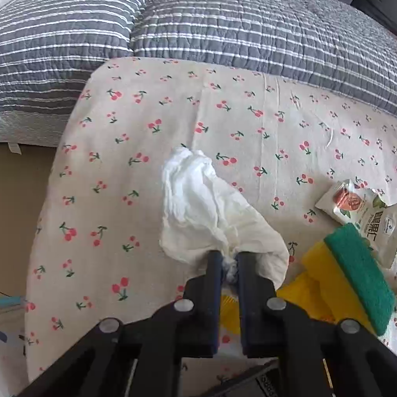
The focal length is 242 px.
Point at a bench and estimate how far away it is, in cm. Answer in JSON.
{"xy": [239, 109], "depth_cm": 24.8}
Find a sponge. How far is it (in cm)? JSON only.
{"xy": [357, 273], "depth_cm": 14.3}
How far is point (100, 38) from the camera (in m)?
0.245
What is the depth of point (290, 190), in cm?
21.9
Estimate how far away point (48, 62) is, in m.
0.249
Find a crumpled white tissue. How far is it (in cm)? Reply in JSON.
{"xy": [208, 206], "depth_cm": 12.4}
